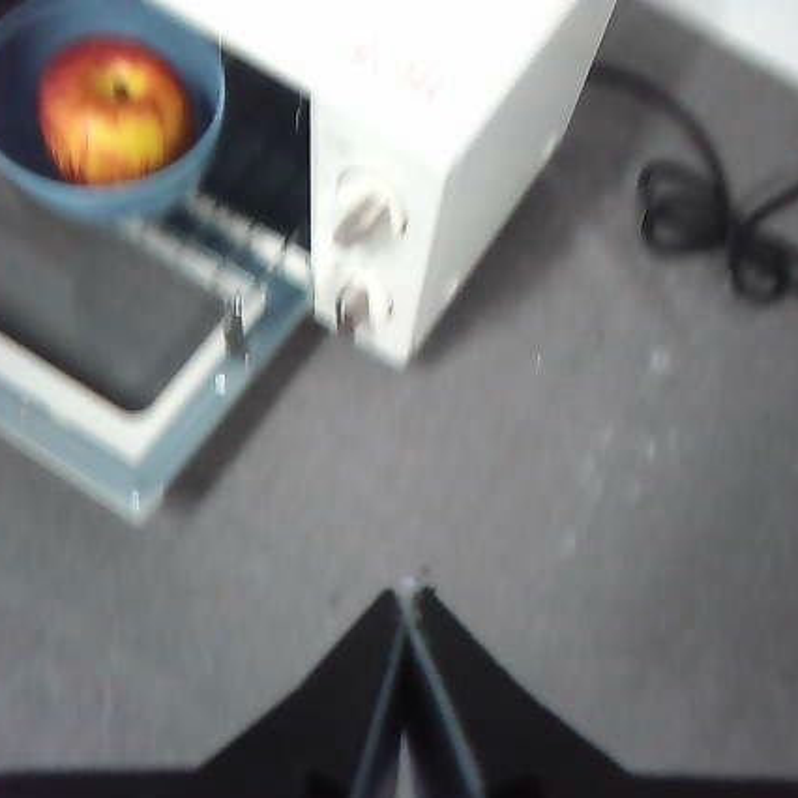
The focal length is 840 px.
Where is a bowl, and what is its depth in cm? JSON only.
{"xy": [21, 150], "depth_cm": 41.6}
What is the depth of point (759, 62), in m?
0.662
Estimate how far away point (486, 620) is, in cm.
48.3
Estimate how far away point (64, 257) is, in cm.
53.7
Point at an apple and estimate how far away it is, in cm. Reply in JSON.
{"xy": [113, 107], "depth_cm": 39.4}
